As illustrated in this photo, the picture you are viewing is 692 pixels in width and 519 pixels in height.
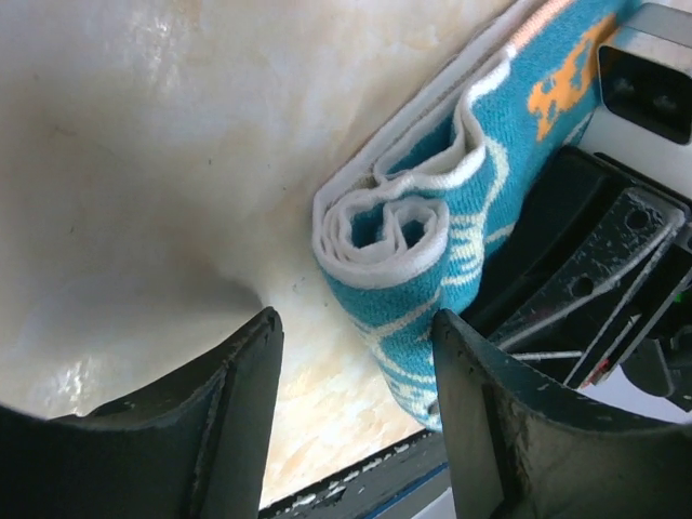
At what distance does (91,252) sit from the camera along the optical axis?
103 millimetres

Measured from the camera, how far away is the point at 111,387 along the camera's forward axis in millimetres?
126

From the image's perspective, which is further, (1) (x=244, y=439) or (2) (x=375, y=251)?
(2) (x=375, y=251)

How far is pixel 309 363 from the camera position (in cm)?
18.7

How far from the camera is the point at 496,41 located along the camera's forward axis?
155mm

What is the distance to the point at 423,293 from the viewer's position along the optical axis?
0.464 feet

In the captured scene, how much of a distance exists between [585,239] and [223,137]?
0.489 ft

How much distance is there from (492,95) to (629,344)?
133mm

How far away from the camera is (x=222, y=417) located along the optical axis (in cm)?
8.1

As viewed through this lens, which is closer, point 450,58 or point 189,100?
point 189,100

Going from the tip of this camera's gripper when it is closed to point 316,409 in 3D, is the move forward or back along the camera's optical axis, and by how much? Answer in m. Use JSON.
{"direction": "forward", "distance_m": 0.061}

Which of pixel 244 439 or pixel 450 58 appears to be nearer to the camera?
pixel 244 439

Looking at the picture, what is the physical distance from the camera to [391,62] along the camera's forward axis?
0.136 metres

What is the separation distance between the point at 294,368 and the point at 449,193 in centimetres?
9.0

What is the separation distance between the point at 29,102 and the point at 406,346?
0.405 feet

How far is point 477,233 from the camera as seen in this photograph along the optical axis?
6.14 inches

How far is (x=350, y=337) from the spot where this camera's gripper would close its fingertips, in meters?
0.052

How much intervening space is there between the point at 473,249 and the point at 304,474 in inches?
6.01

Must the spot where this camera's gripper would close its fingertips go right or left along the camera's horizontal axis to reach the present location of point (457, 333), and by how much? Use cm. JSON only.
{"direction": "right", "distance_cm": 2.5}

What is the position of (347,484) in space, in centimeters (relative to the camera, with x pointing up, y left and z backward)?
(-13.6, -0.1, -28.1)

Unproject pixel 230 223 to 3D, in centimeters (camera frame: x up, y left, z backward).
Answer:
(1.0, 3.1, -12.5)

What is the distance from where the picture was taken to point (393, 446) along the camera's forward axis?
31.1cm

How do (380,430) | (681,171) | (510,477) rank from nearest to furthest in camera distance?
(510,477)
(681,171)
(380,430)

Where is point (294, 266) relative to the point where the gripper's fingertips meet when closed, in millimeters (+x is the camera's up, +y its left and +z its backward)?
(17, 20, -3)

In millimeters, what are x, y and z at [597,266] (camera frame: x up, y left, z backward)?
(-3, -100, -183)

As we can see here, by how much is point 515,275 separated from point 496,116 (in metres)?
0.073

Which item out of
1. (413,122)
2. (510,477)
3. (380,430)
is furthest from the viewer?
(380,430)
